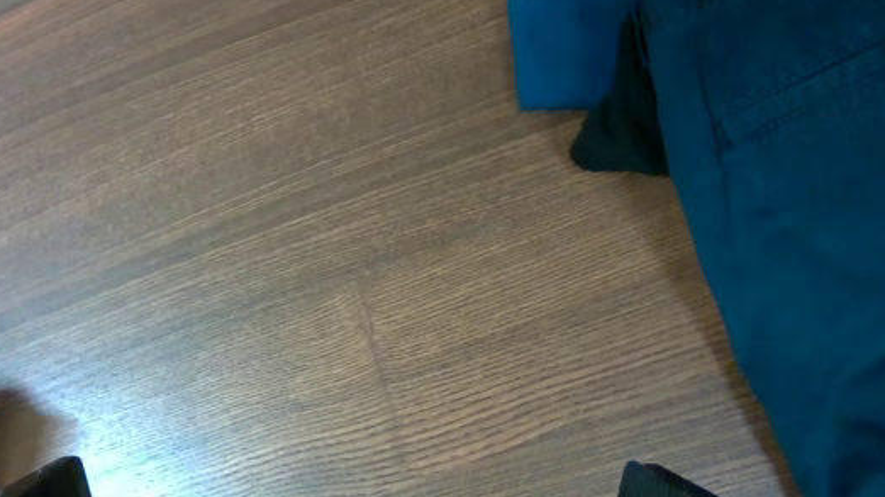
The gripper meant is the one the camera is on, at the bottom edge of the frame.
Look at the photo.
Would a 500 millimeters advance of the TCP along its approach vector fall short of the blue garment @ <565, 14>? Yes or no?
no
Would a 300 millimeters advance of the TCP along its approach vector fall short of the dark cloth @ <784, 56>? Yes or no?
no
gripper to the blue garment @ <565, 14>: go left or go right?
right
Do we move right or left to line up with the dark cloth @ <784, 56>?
right
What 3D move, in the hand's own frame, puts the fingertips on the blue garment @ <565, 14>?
right: 100 millimeters, then up: 81 millimeters, then forward: 241 millimeters
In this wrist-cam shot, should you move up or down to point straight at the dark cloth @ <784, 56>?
up
